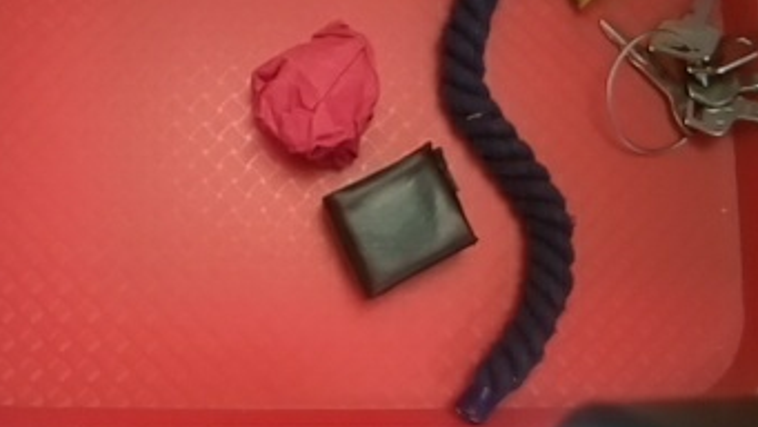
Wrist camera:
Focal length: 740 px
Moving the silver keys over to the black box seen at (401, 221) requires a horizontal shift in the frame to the left.
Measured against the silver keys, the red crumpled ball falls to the left in the image.
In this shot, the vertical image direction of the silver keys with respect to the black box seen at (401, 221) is up.
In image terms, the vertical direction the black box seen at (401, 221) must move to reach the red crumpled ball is up.
